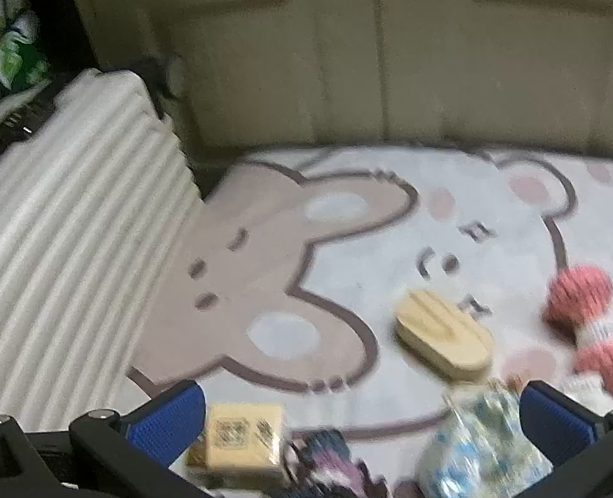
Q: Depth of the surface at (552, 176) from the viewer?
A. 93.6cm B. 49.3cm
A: B
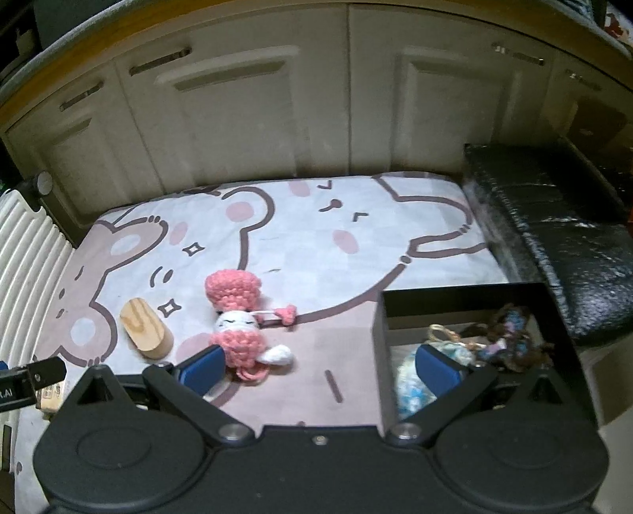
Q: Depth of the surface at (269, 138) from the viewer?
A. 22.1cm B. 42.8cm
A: B
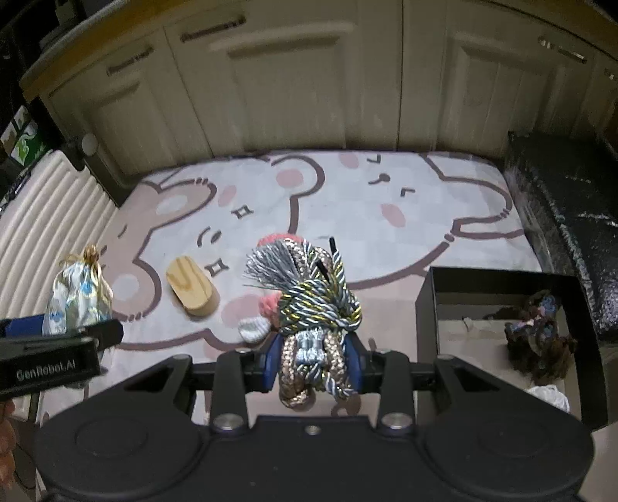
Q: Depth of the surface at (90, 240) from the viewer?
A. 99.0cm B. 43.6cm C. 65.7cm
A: B
